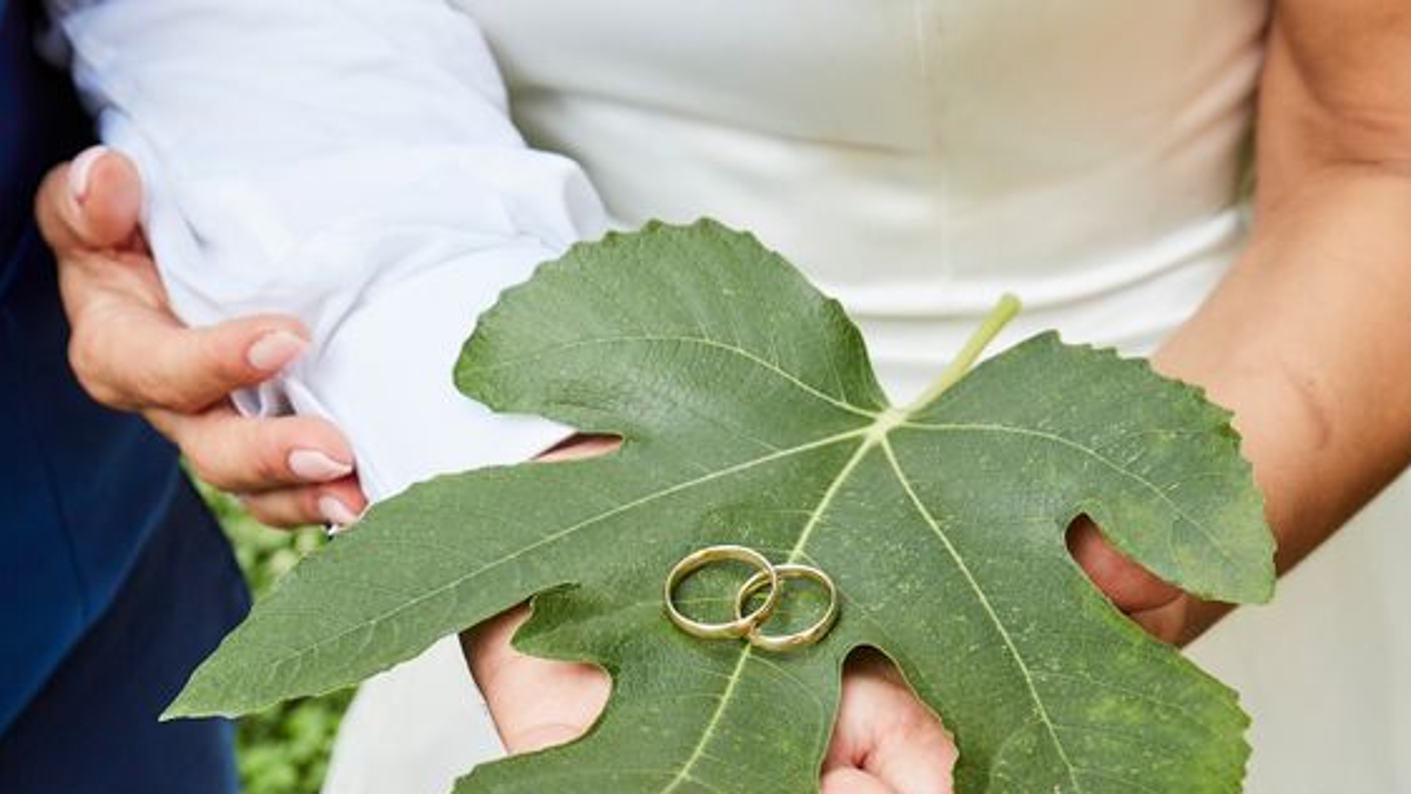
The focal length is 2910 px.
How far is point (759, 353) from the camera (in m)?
0.581
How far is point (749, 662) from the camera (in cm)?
52.7
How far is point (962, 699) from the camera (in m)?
0.520
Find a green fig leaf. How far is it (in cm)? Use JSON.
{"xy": [751, 719], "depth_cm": 51.7}
